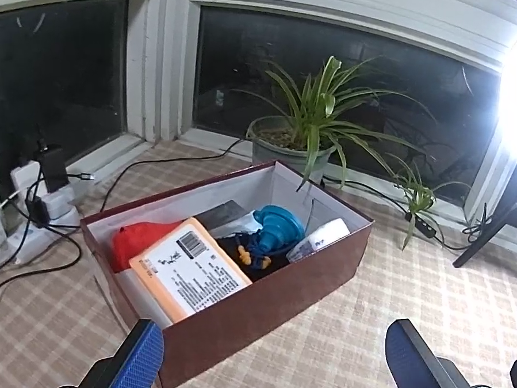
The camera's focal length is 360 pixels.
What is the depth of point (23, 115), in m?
0.429
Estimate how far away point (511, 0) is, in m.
0.389
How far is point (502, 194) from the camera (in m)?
0.584
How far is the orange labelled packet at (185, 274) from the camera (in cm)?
36.0
